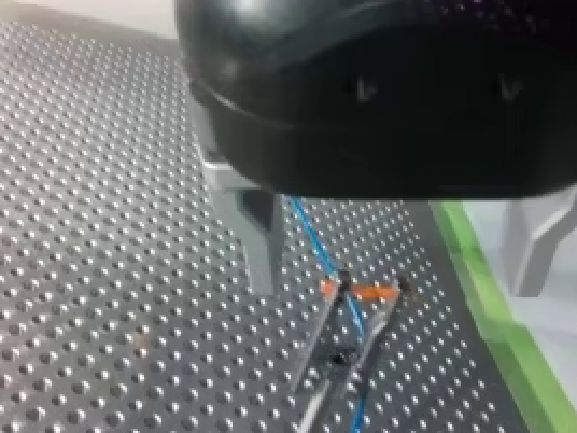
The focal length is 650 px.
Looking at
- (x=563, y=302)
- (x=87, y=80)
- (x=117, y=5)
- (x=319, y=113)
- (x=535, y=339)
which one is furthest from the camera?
(x=117, y=5)

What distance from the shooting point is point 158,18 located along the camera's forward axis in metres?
0.861

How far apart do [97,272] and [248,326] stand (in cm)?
10.9

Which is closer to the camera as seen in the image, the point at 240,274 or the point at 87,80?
the point at 240,274

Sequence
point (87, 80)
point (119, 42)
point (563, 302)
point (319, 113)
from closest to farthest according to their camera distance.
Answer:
point (319, 113) < point (563, 302) < point (87, 80) < point (119, 42)

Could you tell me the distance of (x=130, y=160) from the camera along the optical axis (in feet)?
1.930

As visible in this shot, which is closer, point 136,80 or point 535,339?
point 535,339

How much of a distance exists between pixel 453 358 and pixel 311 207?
7.79 inches

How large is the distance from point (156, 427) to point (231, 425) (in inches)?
1.67

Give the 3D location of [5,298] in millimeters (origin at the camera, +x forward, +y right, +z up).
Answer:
(419, -173, -51)

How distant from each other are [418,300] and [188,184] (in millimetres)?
223

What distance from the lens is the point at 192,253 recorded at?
1.665 feet

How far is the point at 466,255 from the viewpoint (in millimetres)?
613

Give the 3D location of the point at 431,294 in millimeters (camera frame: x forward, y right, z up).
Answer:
(543, 121, -66)

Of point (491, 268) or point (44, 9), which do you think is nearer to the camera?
point (491, 268)

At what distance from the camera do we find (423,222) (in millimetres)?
640

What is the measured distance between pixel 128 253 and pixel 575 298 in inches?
16.48

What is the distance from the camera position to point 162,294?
0.458 meters

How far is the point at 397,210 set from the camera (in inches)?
25.41

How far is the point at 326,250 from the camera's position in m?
0.552

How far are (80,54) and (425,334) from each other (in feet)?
1.578

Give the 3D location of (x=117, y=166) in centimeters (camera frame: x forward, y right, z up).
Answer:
(57.6, -14.5, 4.2)

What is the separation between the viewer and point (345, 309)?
49.6cm
